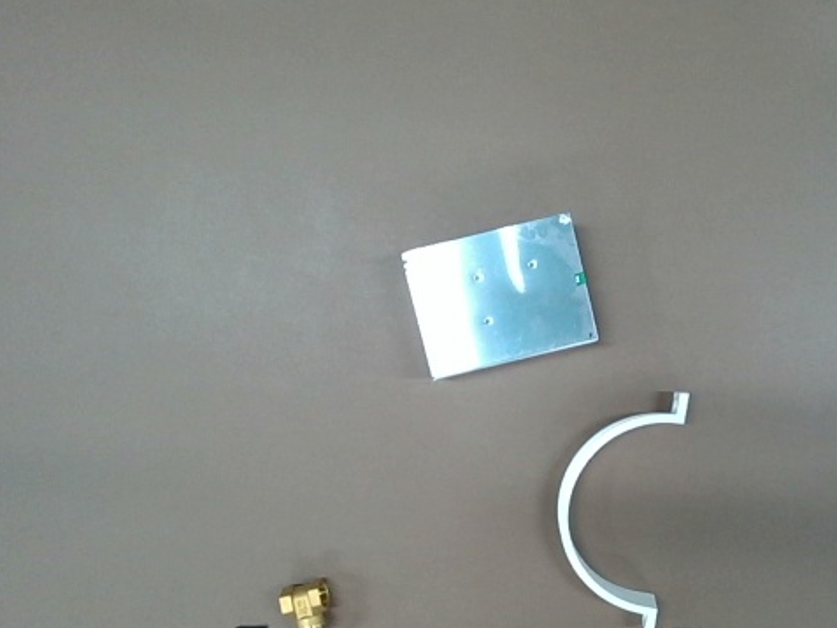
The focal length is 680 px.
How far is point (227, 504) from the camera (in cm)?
56.7
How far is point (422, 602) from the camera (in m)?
0.58
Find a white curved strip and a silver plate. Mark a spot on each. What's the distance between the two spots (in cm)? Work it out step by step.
White curved strip: at (636, 602), depth: about 55.5 cm
Silver plate: at (499, 297), depth: about 51.2 cm
Offset across the image: about 26.6 cm
Depth offset = 55.5 - 51.2 = 4.3 cm
Distance = sqrt(offset across the image^2 + depth offset^2) = sqrt(26.6^2 + 4.3^2) = 26.9 cm
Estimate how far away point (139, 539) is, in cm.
56.9
